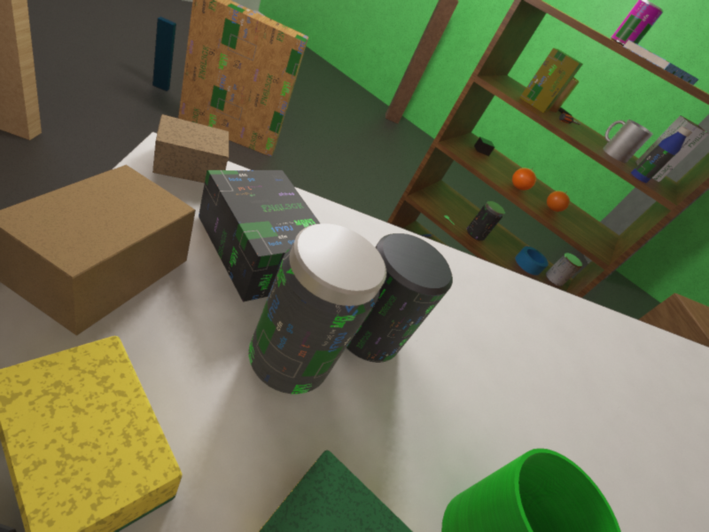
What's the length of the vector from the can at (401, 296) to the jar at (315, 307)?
About 9.4 cm
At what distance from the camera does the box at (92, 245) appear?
About 28.8 cm
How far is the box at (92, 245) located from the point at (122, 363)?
About 8.8 cm
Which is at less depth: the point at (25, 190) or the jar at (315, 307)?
The jar at (315, 307)
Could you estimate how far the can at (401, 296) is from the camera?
About 33.3 cm
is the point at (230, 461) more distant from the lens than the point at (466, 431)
Nope
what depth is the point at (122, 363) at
About 26.8 cm
